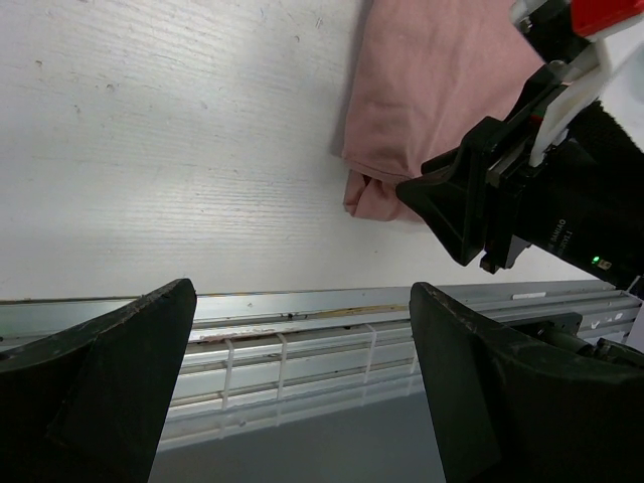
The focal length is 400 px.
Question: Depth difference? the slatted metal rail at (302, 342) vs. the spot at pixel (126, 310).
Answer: 25.1 cm

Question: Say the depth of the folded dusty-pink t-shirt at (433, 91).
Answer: 30.6 cm

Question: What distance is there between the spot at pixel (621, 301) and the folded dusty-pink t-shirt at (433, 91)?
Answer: 59.6 cm

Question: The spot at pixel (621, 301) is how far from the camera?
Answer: 66.2 cm

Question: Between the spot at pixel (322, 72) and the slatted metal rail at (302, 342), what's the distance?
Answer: 22.7 cm

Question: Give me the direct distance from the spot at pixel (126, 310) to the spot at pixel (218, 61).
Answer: 19.5 cm

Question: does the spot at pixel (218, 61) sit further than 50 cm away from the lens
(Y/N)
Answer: N

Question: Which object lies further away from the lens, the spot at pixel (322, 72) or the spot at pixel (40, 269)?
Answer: the spot at pixel (322, 72)

